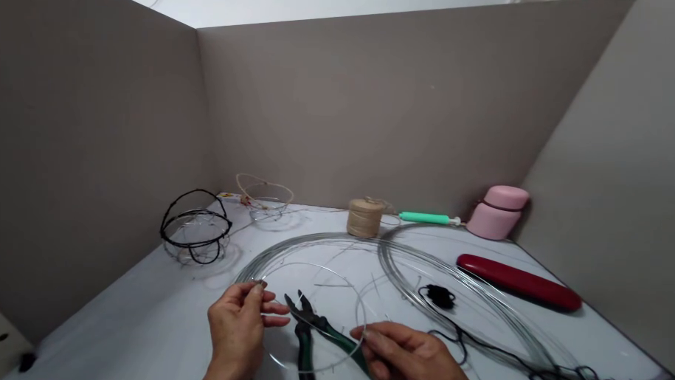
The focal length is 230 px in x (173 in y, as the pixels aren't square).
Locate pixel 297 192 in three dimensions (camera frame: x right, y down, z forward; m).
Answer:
(-0.167, 0.008, 0.928)

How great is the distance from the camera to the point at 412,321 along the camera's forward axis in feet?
1.393

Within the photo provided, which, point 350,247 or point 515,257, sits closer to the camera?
point 350,247

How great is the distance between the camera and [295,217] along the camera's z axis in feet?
2.199

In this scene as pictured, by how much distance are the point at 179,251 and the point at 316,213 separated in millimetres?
379

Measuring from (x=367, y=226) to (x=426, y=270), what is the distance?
0.149 m

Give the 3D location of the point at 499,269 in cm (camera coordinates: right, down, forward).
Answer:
(29.1, 19.5, 56.6)

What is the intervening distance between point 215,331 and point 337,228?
0.428 m

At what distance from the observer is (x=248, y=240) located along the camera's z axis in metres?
0.537

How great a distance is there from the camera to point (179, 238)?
496mm

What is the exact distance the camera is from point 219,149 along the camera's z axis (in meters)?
0.665

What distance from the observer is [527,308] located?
50.2cm

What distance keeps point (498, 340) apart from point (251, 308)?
1.213ft

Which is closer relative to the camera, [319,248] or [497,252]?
[319,248]

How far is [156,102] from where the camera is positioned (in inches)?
22.05

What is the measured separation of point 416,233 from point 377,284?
0.818ft

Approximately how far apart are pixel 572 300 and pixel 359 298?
348 millimetres

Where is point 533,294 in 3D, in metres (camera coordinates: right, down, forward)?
(0.316, 0.231, 0.526)

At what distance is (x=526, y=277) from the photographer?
55.4cm

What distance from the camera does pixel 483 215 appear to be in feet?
2.284
